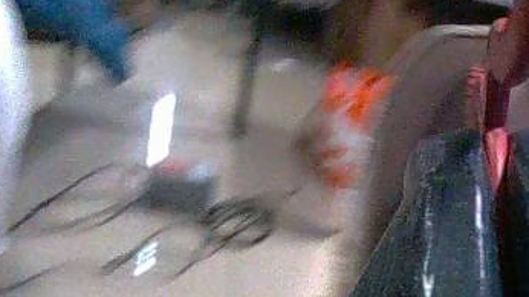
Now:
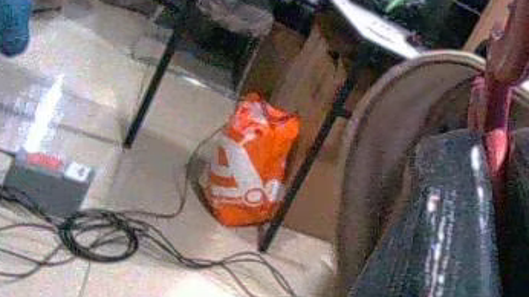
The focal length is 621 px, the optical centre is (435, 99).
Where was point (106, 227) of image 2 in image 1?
[242, 214]
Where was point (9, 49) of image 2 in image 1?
[117, 74]
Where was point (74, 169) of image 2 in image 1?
[201, 168]
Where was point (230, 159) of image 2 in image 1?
[334, 129]
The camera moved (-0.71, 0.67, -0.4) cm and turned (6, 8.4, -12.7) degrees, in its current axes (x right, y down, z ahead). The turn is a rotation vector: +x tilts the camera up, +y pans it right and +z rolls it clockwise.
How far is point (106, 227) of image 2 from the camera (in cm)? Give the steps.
Match in image 1: (242, 214)
Lens distortion: small
Corrected for the turn = (242, 214) rotated by (-6, -8.4, 12.7) degrees = (101, 232)
Disparity in x = 101 - 106 = -5 px, too small to triangulate
Depth ≈ 144.3 cm
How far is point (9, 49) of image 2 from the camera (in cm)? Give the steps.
Match in image 1: (117, 74)
Lens distortion: small
Corrected for the turn = (117, 74) rotated by (-6, -8.4, 12.7) degrees = (2, 53)
Disparity in x = 2 - 9 = -7 px, too small to triangulate
Depth ≈ 75.3 cm
